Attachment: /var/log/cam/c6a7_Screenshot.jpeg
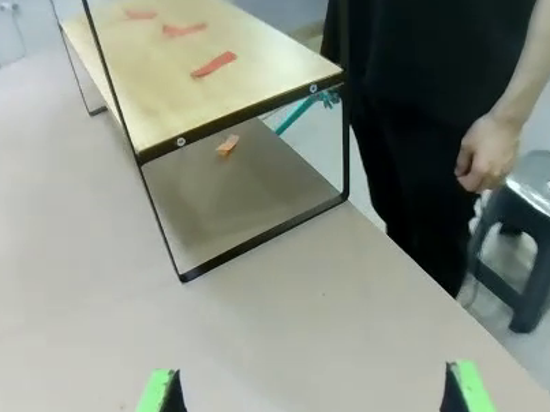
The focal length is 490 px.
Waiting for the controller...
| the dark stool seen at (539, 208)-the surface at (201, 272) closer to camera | surface at (201, 272) |
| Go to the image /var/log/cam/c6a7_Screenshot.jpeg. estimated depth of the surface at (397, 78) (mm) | 720 |
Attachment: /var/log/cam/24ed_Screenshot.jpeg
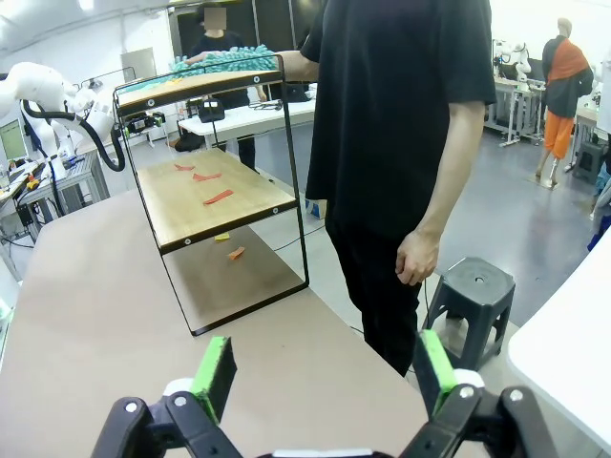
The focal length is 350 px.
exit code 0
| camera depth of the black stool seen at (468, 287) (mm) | 1121 |
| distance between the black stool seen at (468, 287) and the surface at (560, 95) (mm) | 2143 |
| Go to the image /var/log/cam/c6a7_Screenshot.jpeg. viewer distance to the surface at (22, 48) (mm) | 2960 |
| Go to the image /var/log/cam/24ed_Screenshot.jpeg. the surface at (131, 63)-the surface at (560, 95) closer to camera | surface at (560, 95) |
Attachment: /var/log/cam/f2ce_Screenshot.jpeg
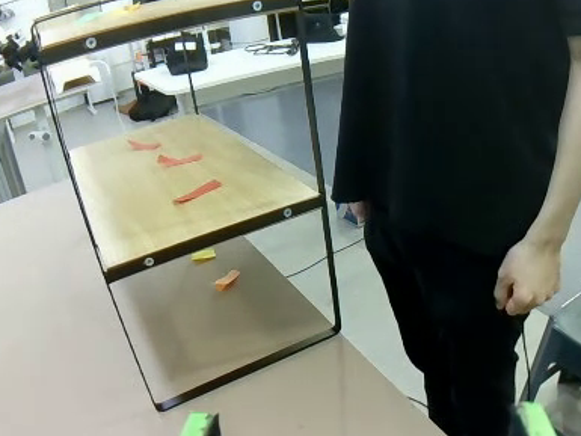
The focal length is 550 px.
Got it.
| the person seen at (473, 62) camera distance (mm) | 531 |
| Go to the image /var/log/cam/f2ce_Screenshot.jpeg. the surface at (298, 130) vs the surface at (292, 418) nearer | surface at (292, 418) |
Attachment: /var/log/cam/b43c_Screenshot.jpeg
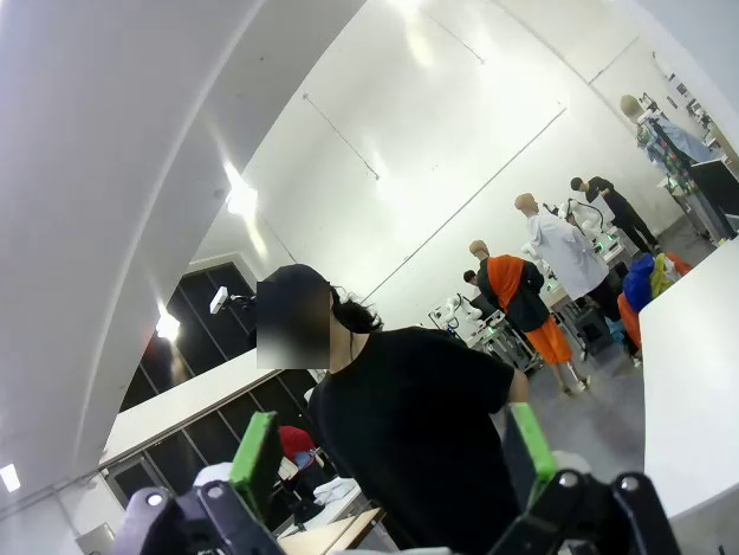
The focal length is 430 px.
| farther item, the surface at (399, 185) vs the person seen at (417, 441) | surface at (399, 185) |
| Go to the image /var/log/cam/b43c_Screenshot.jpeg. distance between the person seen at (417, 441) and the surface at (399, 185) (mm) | 5297 |
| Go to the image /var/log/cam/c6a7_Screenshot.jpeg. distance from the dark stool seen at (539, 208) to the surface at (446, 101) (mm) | 556 |
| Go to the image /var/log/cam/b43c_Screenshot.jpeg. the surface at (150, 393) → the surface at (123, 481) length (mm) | 1570 |
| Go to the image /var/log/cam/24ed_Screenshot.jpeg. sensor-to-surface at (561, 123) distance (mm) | 2130 |
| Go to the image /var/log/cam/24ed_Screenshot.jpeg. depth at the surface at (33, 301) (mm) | 590 |
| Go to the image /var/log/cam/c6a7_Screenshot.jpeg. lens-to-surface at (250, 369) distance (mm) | 411 |
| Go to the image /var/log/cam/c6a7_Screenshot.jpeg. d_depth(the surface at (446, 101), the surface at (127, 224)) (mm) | 134 |
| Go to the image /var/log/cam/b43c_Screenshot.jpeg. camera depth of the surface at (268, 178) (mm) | 6512 |
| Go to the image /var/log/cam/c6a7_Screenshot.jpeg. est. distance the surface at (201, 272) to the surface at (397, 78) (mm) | 435 |
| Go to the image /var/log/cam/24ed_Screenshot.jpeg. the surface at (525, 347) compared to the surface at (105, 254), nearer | surface at (525, 347) |
